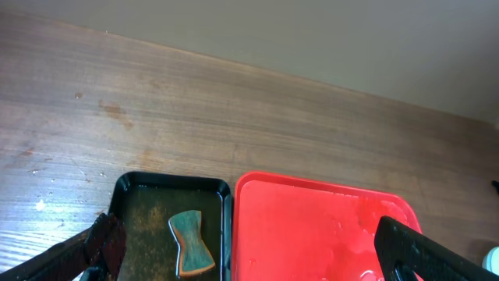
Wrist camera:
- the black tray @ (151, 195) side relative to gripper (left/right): left
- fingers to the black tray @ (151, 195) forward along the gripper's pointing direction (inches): 10.9
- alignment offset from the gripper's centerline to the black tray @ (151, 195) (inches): left 6.7, then down 8.0
